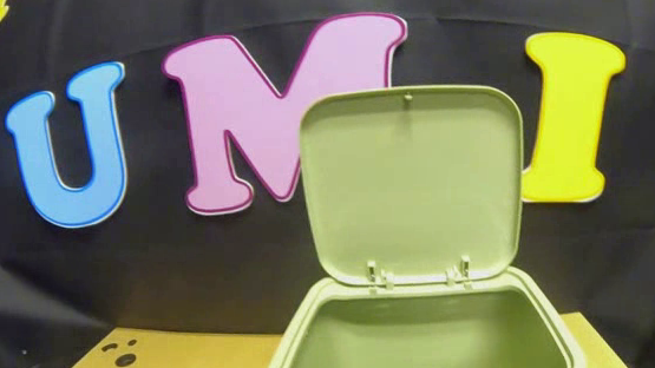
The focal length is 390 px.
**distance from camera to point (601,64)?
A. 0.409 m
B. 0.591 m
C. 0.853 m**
A

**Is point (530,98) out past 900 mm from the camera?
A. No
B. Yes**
A

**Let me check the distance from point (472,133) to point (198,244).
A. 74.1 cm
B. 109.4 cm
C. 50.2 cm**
C

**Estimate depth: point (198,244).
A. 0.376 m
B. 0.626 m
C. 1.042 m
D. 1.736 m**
B

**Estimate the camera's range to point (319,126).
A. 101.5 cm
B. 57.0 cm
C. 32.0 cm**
C

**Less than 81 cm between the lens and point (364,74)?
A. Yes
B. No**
A

